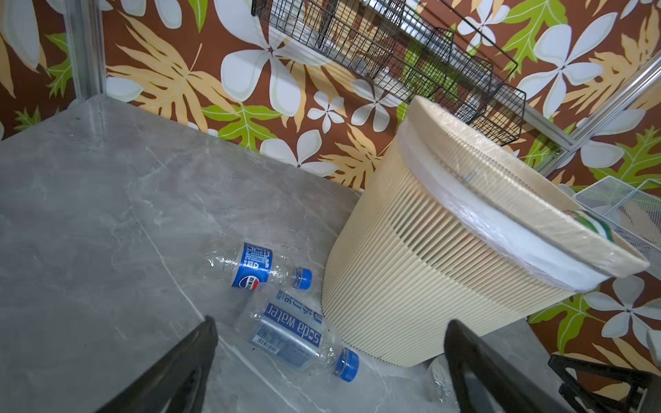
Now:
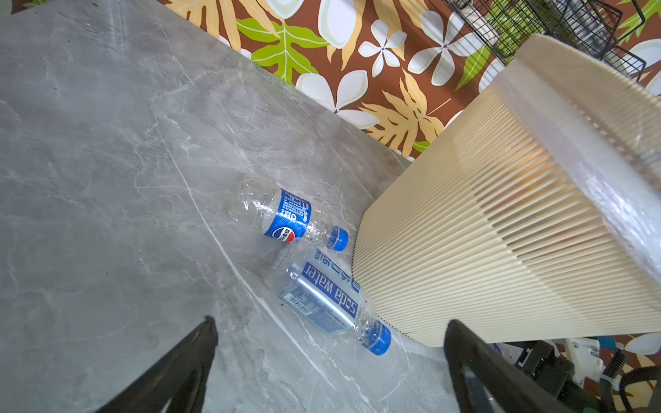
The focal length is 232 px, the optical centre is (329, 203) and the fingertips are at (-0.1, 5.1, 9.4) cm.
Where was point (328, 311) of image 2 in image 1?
[292, 345]
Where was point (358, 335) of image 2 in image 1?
[323, 363]
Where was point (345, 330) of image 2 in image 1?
[311, 360]
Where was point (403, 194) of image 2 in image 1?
[351, 229]
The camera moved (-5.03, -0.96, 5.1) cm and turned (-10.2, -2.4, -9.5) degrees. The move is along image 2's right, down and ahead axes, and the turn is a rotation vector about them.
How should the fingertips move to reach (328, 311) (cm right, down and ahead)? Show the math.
Same point in image 1: (292, 345)
Lens distortion: small
Without the rotation = (292, 345) rotated by (10.2, 2.4, 9.5) degrees = (287, 286)
Parallax in x = 287 - 328 = -41 px
Pixels from centre = 287 - 329 = -42 px
Depth = (focal length · move right - pixels from centre · move ahead) / parallax = (232 · (-5.03) - (-42) · 5.1) / (-41) = (-1166.96 - (-214.2)) / (-41) = -952.76 / (-41) = 23.2 cm
Right of the camera ≈ -0.1 cm
Down from the camera ≈ 10.2 cm
Offset = (right, down, depth) - fingertips = (-0.1, 10.2, 23.2) - (-0.1, 5.1, 9.4) = (0.0, 5.1, 13.8) cm
Between the fingers? no
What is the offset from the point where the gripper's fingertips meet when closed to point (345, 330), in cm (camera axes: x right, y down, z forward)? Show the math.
Same point in image 1: (311, 360)
Lens distortion: small
Without the rotation = (311, 360) rotated by (10.2, 2.4, 9.5) degrees = (302, 302)
Parallax in x = 302 - 345 = -43 px
Pixels from centre = 302 - 329 = -27 px
Depth = (focal length · move right - pixels from centre · move ahead) / parallax = (232 · (-5.03) - (-27) · 5.1) / (-43) = (-1166.96 - (-137.7)) / (-43) = -1029.26 / (-43) = 23.9 cm
Right of the camera ≈ 1.7 cm
Down from the camera ≈ 12.2 cm
Offset = (right, down, depth) - fingertips = (1.7, 12.2, 23.9) - (-0.1, 5.1, 9.4) = (1.8, 7.1, 14.5) cm
Between the fingers? no
